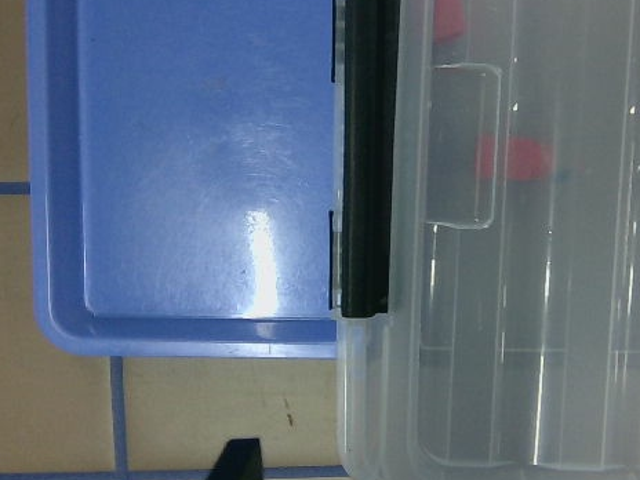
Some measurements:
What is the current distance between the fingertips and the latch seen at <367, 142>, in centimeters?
19.6cm
